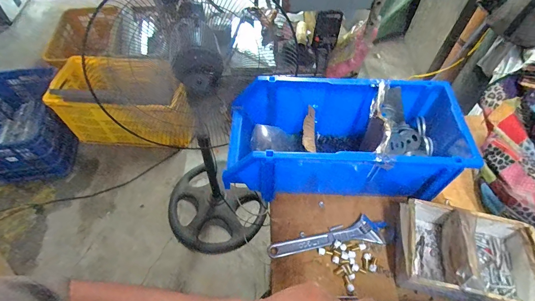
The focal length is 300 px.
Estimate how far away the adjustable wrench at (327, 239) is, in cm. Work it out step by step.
Edges: (274, 243), (383, 228)
Physical span across the view ≈ 22.0 cm
Apparent span = √((383 − 274)² + (243 − 228)²) = 110 px
Depth = focal length × physical span ÷ apparent span = 300 × 22.0 ÷ 110 = 60.0 cm
